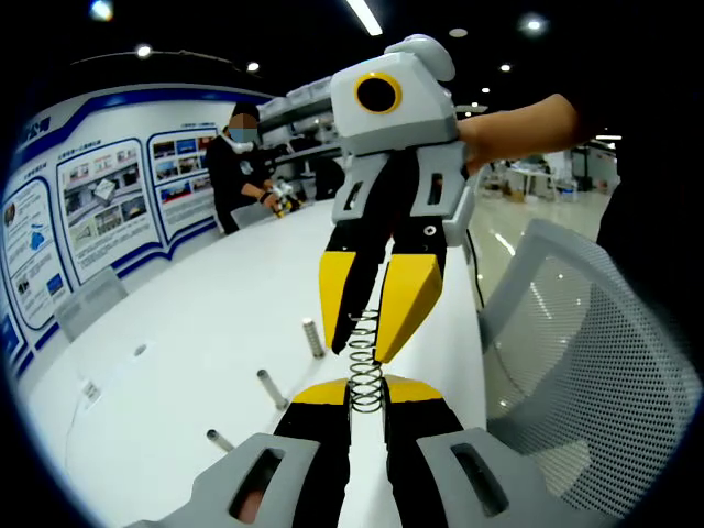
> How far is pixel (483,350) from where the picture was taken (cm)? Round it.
28 cm from the camera.
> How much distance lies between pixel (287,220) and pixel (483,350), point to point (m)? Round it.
approx 1.17 m
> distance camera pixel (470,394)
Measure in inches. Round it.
8 in.
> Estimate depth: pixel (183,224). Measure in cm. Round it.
181 cm.
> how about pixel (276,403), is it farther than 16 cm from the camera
yep
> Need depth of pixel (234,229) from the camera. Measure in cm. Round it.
136 cm or so.
